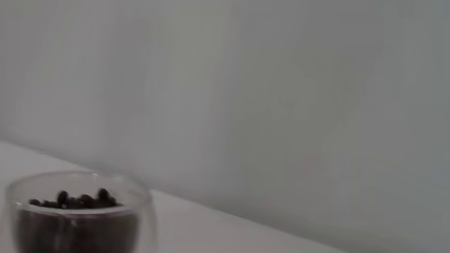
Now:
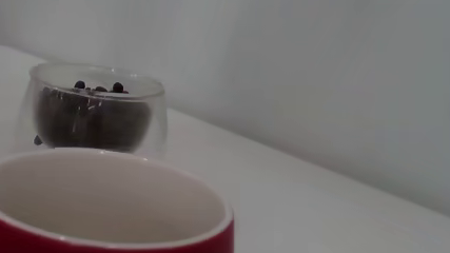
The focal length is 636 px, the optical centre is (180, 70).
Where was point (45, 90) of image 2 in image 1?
[21, 211]
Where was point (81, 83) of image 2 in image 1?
[64, 194]
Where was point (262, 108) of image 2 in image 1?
[263, 187]
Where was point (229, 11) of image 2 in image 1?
[216, 88]
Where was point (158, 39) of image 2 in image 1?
[147, 123]
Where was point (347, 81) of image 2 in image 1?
[347, 153]
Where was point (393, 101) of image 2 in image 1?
[399, 171]
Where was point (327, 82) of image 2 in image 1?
[327, 156]
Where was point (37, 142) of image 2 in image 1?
out of view
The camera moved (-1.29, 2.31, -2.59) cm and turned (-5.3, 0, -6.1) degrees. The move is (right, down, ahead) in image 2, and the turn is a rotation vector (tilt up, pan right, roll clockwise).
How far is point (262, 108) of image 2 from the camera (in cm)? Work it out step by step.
In image 1: (263, 187)
Lens distortion: small
Corrected for the turn = (263, 187) rotated by (5.3, 0, 6.1) degrees = (252, 135)
Shift in y = 135 - 108 = 27 px
Pixels from centre = 135 - 70 = 65 px
Depth = (focal length · move down - pixels from centre · move ahead) / shift = (636 · 2.31 - 65 · (-2.59)) / 27 = (1469.16 - (-168.35)) / 27 = 1637.51 / 27 = 60.6 cm
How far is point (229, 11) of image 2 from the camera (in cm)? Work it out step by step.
In image 1: (216, 88)
Lens distortion: small
Corrected for the turn = (216, 88) rotated by (5.3, 0, 6.1) degrees = (217, 33)
Shift in y = 33 - 11 = 22 px
Pixels from centre = 33 - 70 = -37 px
Depth = (focal length · move down - pixels from centre · move ahead) / shift = (636 · 2.31 - (-37) · (-2.59)) / 22 = (1469.16 - 95.83) / 22 = 1373.33 / 22 = 62.4 cm
